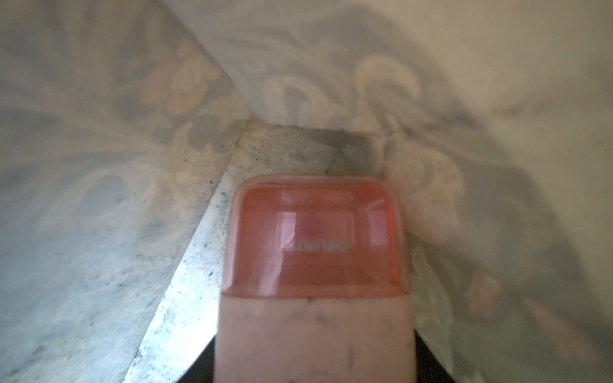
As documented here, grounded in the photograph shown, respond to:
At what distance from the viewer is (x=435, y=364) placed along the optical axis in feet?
0.224

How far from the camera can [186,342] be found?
0.485ft

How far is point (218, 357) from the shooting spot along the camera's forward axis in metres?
0.060

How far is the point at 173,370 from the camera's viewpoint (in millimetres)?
61

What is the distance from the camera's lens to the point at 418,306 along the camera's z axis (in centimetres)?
11.2

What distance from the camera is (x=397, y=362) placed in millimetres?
65

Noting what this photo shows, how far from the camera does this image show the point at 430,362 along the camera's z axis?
6.9cm

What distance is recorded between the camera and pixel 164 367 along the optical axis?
14.7cm

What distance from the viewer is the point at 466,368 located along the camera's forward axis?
98 mm
